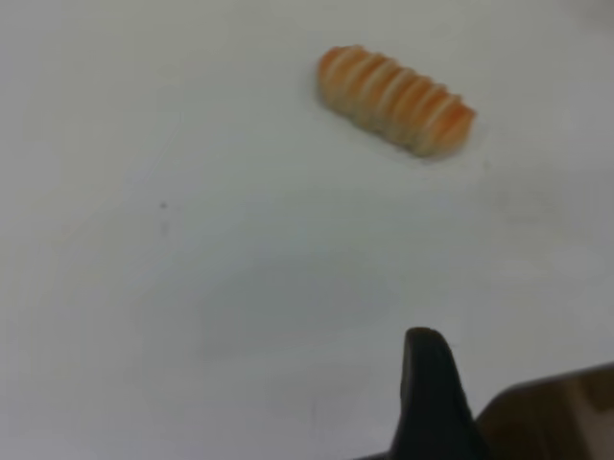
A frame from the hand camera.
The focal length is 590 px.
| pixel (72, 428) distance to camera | 41.1 centimeters |
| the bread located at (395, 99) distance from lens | 48.0 centimeters |
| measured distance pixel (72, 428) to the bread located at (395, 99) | 34.6 centimeters |
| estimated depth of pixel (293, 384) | 41.9 centimeters |
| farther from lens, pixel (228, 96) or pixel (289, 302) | pixel (228, 96) |
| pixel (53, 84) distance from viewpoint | 55.2 centimeters |
